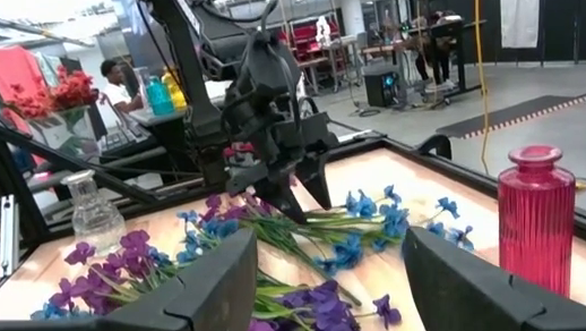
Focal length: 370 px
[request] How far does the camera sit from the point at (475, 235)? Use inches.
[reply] 16.4
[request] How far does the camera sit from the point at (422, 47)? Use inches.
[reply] 203.5
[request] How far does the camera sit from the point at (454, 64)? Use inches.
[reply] 216.7
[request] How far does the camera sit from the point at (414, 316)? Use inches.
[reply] 12.5
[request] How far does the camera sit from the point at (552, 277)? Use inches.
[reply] 11.0
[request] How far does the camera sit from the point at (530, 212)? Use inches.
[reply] 10.6
